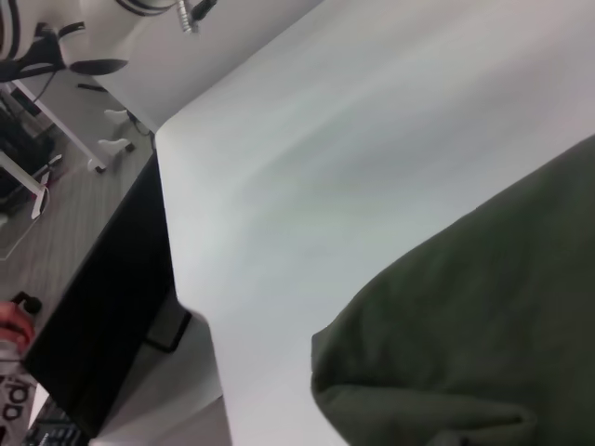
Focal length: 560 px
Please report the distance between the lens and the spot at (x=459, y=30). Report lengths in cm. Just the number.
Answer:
51.9
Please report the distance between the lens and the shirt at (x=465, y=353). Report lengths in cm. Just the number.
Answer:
25.8
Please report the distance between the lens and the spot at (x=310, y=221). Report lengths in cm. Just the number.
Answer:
44.0
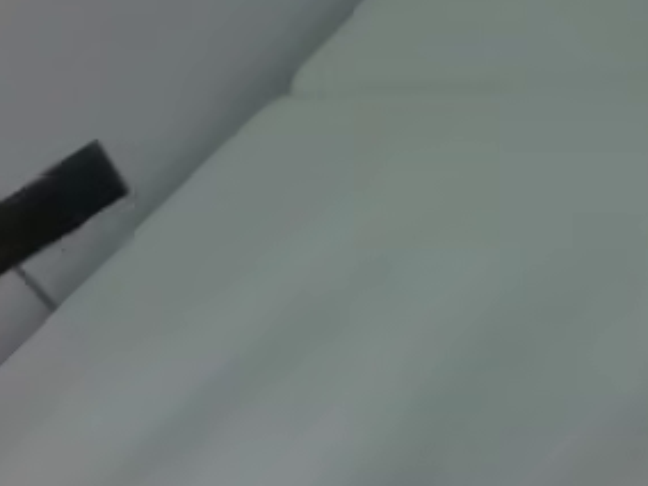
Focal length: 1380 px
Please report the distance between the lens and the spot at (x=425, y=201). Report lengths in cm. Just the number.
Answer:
65.2
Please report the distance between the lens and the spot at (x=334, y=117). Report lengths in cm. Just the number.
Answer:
81.3
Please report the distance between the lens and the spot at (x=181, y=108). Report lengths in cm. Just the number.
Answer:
92.6
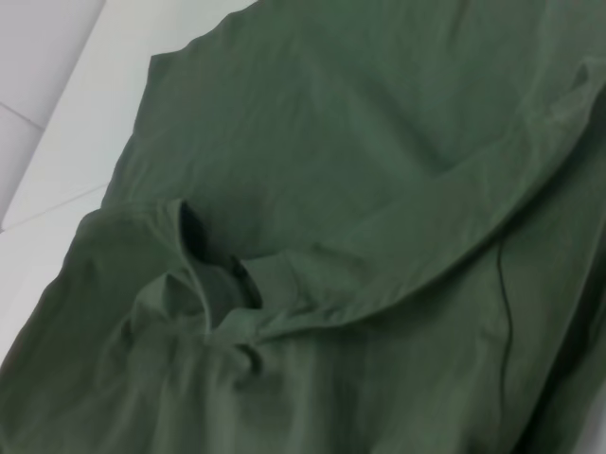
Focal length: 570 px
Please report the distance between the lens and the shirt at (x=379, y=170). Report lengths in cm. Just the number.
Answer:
32.3
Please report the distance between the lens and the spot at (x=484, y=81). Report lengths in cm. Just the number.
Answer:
29.8
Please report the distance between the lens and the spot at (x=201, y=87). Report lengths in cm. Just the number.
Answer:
53.1
